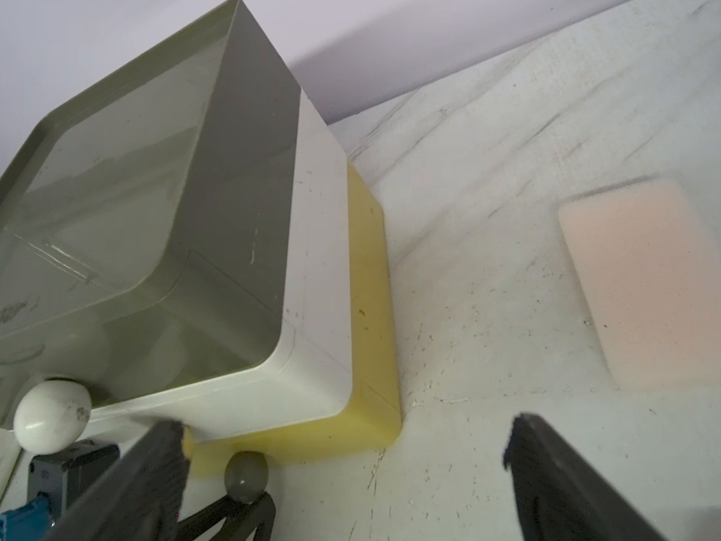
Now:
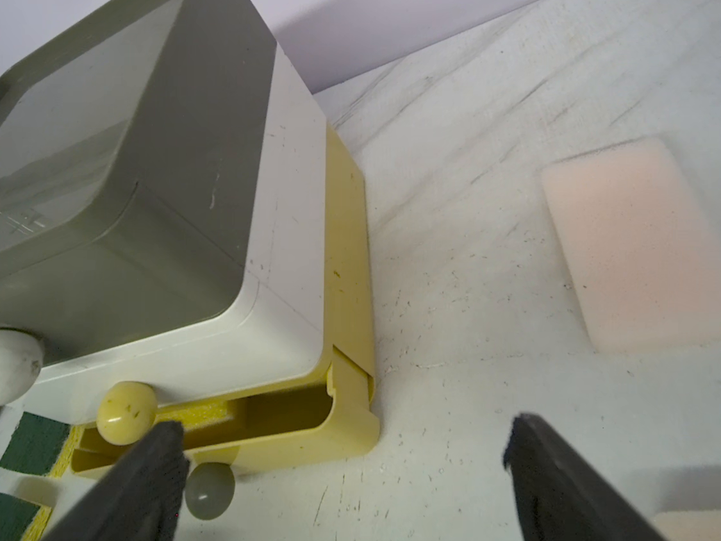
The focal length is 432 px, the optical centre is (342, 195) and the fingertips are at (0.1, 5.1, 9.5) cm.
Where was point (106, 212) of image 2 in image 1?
[161, 279]
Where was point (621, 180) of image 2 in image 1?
[637, 218]
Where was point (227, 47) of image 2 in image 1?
[259, 102]
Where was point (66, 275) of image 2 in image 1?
[120, 333]
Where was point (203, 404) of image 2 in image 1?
[239, 439]
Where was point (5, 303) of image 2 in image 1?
[58, 355]
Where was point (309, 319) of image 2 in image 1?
[340, 361]
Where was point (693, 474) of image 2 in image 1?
[719, 514]
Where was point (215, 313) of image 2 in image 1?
[256, 362]
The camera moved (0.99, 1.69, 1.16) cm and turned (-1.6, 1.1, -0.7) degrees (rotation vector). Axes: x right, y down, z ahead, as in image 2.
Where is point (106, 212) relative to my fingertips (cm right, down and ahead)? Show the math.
In image 1: (161, 279)
Lens distortion: small, but non-square pixels can throw off triangulation
Depth by eye ≈ 13.5 cm
Right of the camera = (x - centre x) · depth / focal length = (106 - 342) · 13.5 / 432 = -7.4 cm
Down from the camera = (y - centre y) · depth / focal length = (212 - 195) · 13.5 / 432 = 0.5 cm
Offset = (right, down, depth) - fingertips = (-7.4, 0.5, 13.5) - (0.1, 5.1, 9.5) = (-7.5, -4.6, 4.0) cm
Would the fingertips close on that exact spot? no
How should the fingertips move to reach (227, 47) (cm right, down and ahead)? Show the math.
In image 1: (259, 102)
Lens distortion: small, but non-square pixels can throw off triangulation
Depth by eye ≈ 22.2 cm
Right of the camera ≈ -5.9 cm
Down from the camera ≈ -7.1 cm
Offset = (right, down, depth) - fingertips = (-5.9, -7.1, 22.2) - (0.1, 5.1, 9.5) = (-6.0, -12.2, 12.7) cm
Would the fingertips close on that exact spot? no
